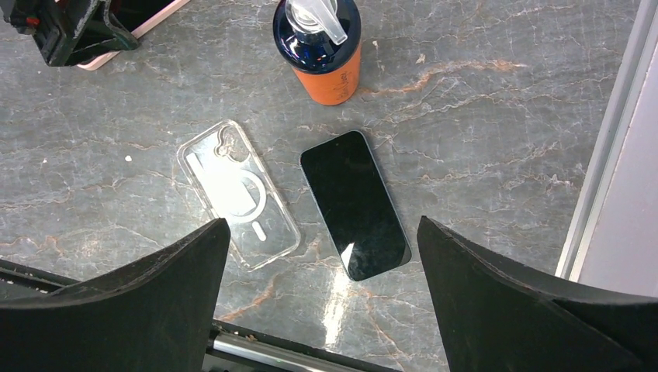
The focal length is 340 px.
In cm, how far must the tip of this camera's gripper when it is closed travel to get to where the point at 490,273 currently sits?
7.7

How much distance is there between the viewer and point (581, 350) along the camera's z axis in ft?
0.19

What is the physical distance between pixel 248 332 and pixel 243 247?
0.09 m

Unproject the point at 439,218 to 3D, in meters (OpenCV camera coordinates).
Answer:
(0.114, 0.032, 0.340)

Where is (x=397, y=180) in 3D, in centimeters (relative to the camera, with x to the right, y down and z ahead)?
(7.1, -0.7, 34.0)

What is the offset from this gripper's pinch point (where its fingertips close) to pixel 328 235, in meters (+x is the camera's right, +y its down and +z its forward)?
(0.003, 0.034, 0.200)

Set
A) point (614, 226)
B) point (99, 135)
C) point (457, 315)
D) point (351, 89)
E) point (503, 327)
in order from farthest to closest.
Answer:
point (99, 135) > point (614, 226) > point (351, 89) > point (457, 315) > point (503, 327)

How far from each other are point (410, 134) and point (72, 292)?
0.31m

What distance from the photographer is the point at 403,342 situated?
1.152ft

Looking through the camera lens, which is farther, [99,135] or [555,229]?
[99,135]

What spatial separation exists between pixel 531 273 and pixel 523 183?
0.931 ft

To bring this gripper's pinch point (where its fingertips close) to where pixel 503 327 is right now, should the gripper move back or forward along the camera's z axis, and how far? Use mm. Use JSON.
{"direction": "back", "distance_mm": 70}

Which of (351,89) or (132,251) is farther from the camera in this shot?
(132,251)

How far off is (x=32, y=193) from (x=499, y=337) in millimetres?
476

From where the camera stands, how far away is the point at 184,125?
0.35m

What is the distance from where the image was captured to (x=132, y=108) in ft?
1.17

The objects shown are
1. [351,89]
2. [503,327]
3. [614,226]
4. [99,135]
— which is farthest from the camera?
[99,135]

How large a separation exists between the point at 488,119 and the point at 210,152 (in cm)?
28.5

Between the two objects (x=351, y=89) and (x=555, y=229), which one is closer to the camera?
(x=351, y=89)

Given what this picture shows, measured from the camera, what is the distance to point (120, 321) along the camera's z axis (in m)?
0.07

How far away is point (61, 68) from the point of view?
1.181ft

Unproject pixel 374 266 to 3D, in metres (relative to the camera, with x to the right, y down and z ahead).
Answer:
(0.048, 0.081, 0.340)

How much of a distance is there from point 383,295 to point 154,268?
0.29 metres

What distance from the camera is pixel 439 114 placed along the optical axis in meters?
0.33

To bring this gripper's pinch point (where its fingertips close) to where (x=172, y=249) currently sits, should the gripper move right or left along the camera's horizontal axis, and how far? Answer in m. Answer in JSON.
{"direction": "left", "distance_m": 0.048}

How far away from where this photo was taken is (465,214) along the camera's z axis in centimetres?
33.7

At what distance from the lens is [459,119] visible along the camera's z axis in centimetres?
33.2
